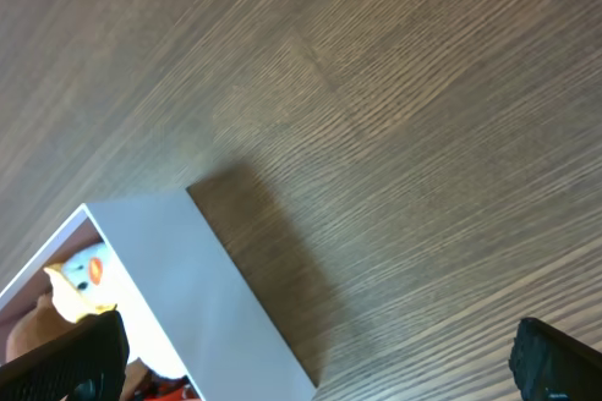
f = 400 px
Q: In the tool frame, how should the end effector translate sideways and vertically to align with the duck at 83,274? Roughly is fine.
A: 17 cm left and 10 cm down
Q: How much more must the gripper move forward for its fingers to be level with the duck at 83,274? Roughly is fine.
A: ~15 cm
